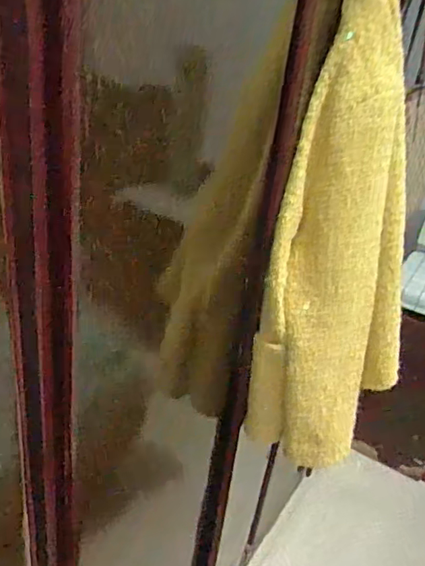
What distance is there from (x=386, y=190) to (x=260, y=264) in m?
0.20

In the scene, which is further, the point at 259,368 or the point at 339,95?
the point at 259,368

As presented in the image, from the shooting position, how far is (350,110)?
68.2cm

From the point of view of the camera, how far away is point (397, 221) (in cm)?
75.6

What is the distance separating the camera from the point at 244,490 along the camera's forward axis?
1.01 m

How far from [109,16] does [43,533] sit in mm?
734

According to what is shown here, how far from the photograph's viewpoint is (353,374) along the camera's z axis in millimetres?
826

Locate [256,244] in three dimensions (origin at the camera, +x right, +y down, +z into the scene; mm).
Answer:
(64, -56, 782)

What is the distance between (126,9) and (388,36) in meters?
0.38

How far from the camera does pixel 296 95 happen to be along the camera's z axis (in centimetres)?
70.0

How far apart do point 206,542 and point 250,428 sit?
35.3 cm

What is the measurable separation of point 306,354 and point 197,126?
1.263 ft

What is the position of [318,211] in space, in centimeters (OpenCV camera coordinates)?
(14.7, -9.8, 73.6)

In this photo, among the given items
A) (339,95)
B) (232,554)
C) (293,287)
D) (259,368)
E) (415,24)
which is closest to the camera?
(339,95)

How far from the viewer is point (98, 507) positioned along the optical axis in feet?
5.25

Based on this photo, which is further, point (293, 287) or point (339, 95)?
point (293, 287)

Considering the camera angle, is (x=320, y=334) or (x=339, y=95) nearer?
(x=339, y=95)

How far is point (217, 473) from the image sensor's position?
1.01m

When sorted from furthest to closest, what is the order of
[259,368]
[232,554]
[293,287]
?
[232,554] → [259,368] → [293,287]

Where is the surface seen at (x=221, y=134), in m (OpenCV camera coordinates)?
(0.013, -0.219, 0.790)

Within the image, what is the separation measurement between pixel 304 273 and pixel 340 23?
32.4 centimetres

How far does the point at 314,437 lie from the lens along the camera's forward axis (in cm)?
83.5

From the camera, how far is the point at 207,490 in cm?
103.3
